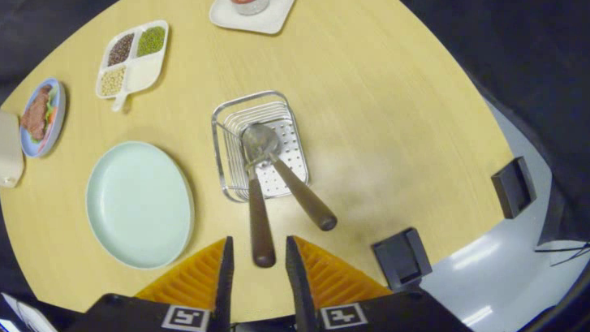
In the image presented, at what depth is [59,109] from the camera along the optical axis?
1.144 ft

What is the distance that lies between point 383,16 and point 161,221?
47.1 centimetres

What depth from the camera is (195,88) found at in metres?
0.346

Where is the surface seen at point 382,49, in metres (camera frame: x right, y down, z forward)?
(0.127, -0.177, 0.315)

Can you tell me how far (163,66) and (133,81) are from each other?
2.34 inches

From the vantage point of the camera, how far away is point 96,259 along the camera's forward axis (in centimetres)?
32.7

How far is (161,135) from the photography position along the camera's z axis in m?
0.342

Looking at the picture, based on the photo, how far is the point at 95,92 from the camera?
1.235ft

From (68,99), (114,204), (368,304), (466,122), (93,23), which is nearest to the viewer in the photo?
(368,304)

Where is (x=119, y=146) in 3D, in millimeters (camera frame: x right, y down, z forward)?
(-251, -23, 316)

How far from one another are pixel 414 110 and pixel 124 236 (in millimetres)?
451

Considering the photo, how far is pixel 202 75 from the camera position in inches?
13.69

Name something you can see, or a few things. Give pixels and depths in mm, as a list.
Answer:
- counter (387,96): 306 mm
- square white coaster (265,16): 342 mm

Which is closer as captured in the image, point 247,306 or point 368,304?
point 368,304

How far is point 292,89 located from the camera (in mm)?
325

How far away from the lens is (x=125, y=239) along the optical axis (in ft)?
1.049

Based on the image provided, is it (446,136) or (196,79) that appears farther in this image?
(196,79)

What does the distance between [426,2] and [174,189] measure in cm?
97.9
